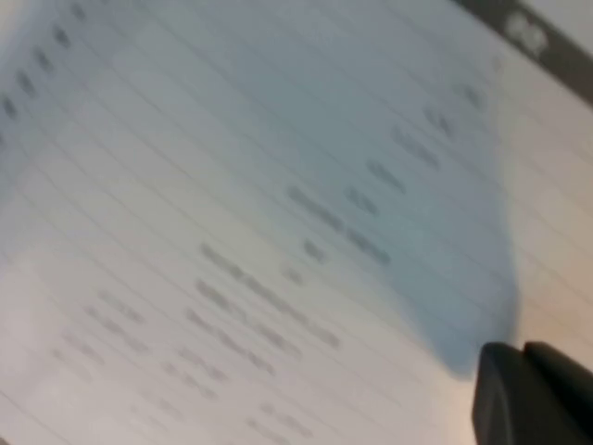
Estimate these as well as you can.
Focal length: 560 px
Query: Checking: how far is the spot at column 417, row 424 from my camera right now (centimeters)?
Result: I'd say 14.4 centimeters.
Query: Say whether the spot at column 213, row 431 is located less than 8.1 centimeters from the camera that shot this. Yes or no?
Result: No
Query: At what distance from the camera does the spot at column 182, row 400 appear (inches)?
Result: It's about 6.2 inches away.
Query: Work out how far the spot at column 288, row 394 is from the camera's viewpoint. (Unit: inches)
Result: Close to 5.9 inches.
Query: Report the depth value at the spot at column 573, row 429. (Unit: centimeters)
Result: Maybe 8.4 centimeters.
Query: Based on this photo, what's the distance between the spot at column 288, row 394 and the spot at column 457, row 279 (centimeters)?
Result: I'd say 5.4 centimeters.
